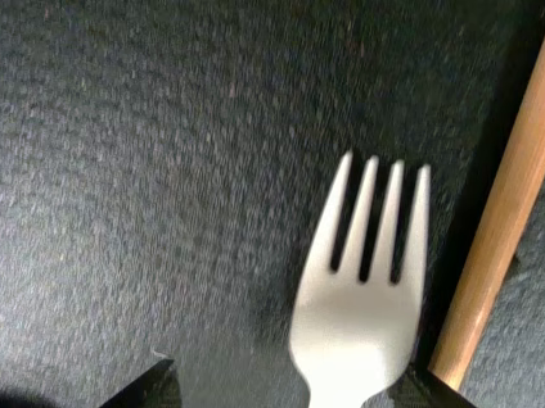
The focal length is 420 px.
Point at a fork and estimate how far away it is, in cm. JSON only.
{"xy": [356, 316], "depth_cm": 10.0}
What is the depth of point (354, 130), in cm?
8.7
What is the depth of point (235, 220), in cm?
9.9
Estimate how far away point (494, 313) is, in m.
0.093
